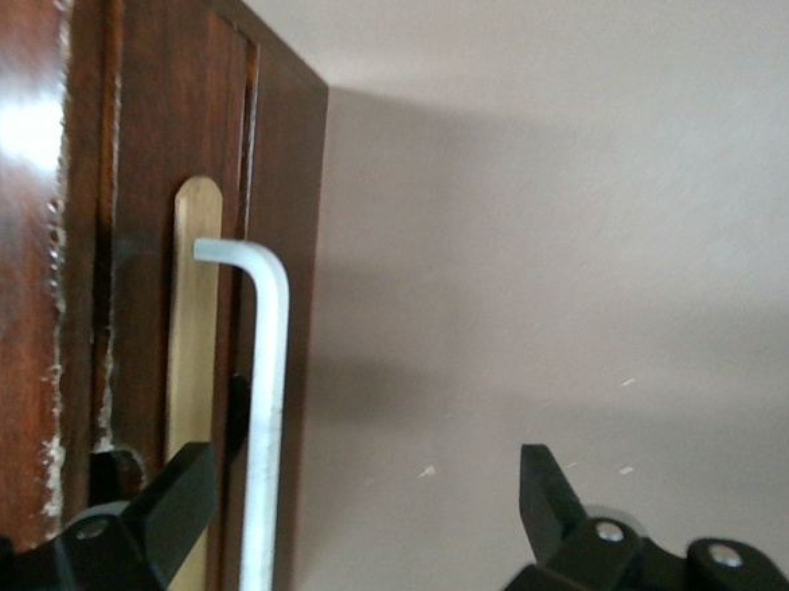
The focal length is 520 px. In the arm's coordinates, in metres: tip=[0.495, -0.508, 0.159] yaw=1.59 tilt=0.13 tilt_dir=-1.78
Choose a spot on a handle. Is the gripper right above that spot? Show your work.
Handle: at (247, 255)
Spot straight below the gripper: (417, 357)
Offset right in the image: about -0.041 m
Offset up in the image: about 0.069 m
Image right, in the arm's axes = (cos(yaw), sin(yaw)) = (cos(1.59), sin(1.59)) = (-0.019, 1.000)
Image up, in the arm's axes = (-sin(yaw), cos(yaw)) = (-1.000, -0.019)
Move = offset right * image right + offset up * image up = -0.041 * (-0.019, 1.000) + 0.069 * (-1.000, -0.019) = (-0.068, -0.042) m
New position = tip + move = (0.495, -0.508) + (-0.068, -0.042) = (0.427, -0.550) m
Length of the move = sqrt((-0.068)^2 + (-0.042)^2) = 0.080 m
Lined up (within 0.02 m)? 0.080 >= 0.02, so no
